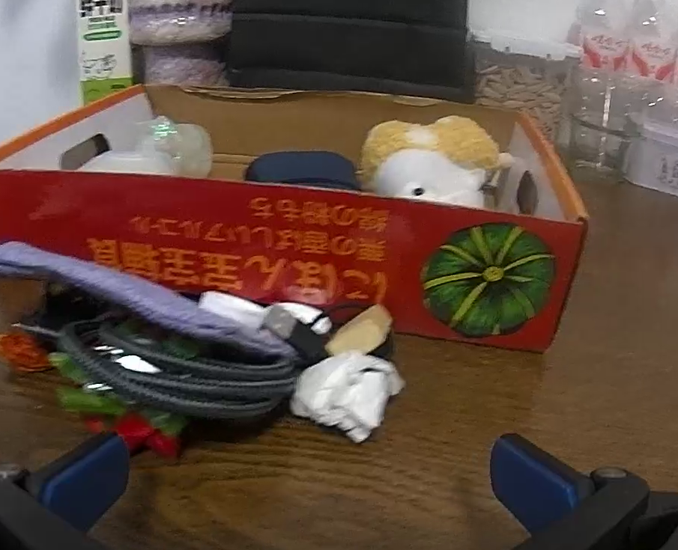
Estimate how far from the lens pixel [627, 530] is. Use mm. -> 74 mm
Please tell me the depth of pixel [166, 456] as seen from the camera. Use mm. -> 192 mm
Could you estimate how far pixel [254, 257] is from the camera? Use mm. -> 259 mm
